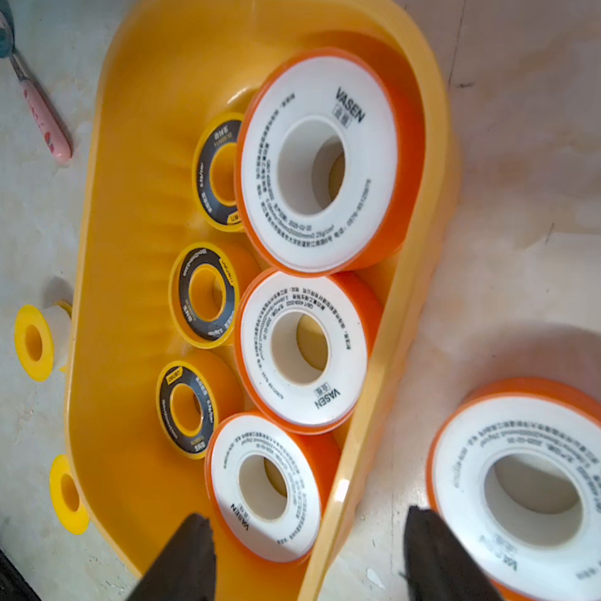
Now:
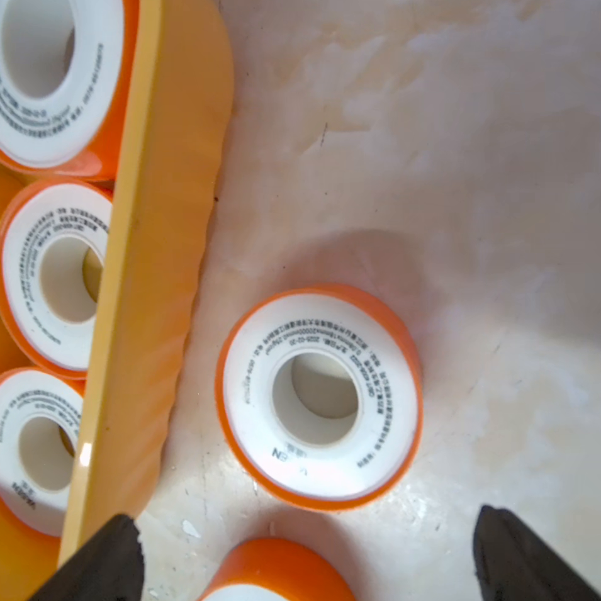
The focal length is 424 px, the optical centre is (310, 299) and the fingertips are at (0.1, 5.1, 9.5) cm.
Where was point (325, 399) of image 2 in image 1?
[526, 488]
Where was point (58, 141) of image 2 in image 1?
[320, 251]
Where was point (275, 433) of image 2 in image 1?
[483, 522]
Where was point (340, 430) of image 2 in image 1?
[557, 536]
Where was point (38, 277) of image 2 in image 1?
[269, 340]
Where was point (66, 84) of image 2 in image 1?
[332, 207]
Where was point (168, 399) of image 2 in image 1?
[371, 462]
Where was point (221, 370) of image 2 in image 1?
[432, 453]
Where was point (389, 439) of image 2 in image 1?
out of view
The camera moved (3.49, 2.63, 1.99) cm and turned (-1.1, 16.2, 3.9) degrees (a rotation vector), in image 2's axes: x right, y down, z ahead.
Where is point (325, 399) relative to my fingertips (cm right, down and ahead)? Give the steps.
Match in image 1: (526, 488)
Lens distortion: small
With the camera's turn undone = (526, 488) rotated by (1.1, -16.2, -3.9) degrees = (400, 451)
Disparity in x = 400 − 325 = 75 px
Pixels from centre = 400 − 310 = 90 px
Depth = (focal length × move right − pixels from centre × move ahead) / disparity = (424 × 3.49 − 90 × 1.99) / 75 = (1479.76 − 179.1) / 75 = 1300.66 / 75 = 17.3 cm
Right of the camera ≈ 0.6 cm
Down from the camera ≈ 3.8 cm
From the fingertips = (right, down, depth) − fingertips = (0.6, 3.8, 17.3) − (0.1, 5.1, 9.5) = (0.5, -1.3, 7.8) cm
Between the fingers? no
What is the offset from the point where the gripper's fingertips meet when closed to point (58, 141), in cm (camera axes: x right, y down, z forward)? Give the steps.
Match in image 1: (320, 251)
Lens distortion: small
With the camera's turn undone = (320, 251) rotated by (1.1, -16.2, -3.9) degrees = (194, 244)
Disparity in x = 194 − 58 = 136 px
Pixels from centre = 194 − 310 = -116 px
Depth = (focal length × move right − pixels from centre × move ahead) / disparity = (424 × 3.49 − (-116) × 1.99) / 136 = (1479.76 − (-230.84)) / 136 = 1710.6 / 136 = 12.6 cm
Right of the camera ≈ -7.5 cm
Down from the camera ≈ -4.4 cm
From the fingertips = (right, down, depth) − fingertips = (-7.5, -4.4, 12.6) − (0.1, 5.1, 9.5) = (-7.6, -9.5, 3.1) cm
Between the fingers? no
